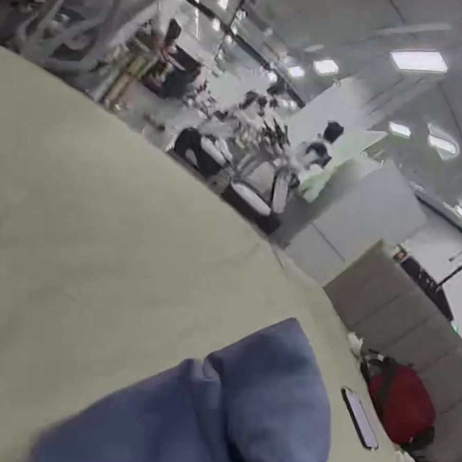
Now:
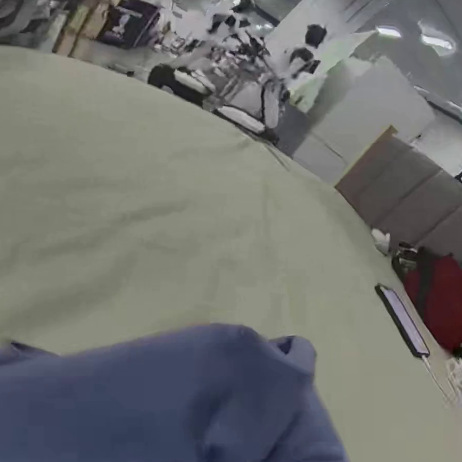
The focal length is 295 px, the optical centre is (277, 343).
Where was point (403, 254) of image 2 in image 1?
[370, 360]
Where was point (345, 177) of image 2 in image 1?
[334, 280]
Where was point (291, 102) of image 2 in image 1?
[299, 190]
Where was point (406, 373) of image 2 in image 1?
[357, 459]
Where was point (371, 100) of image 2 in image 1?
[371, 200]
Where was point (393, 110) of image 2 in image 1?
[389, 212]
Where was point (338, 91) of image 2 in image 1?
[343, 187]
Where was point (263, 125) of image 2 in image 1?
[270, 209]
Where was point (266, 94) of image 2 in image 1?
[278, 179]
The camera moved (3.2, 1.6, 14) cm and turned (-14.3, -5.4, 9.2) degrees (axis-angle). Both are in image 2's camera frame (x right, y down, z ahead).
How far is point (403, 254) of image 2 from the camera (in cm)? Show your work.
In image 1: (370, 360)
Lens distortion: too large to triangulate
Depth by eye ≈ 75.1 cm
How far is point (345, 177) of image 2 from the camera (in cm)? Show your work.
In image 1: (334, 280)
Lens distortion: too large to triangulate
Depth by eye ≈ 106.4 cm
